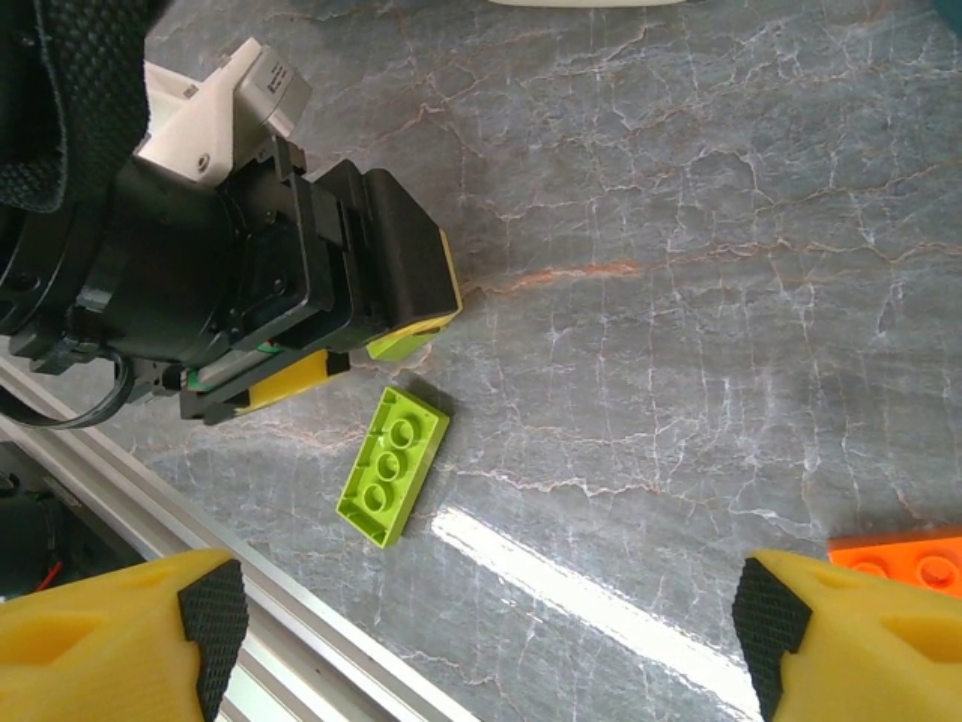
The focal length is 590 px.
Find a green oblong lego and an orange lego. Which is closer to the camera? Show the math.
Green oblong lego: at (394, 462), depth ≈ 26.1 cm
Orange lego: at (910, 557), depth ≈ 15.9 cm
Comparison: 15.9 < 26.1
Closer: orange lego
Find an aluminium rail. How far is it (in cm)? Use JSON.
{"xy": [151, 497], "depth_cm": 35.9}
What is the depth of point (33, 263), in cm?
13.2
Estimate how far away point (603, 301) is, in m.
0.23
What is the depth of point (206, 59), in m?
0.37
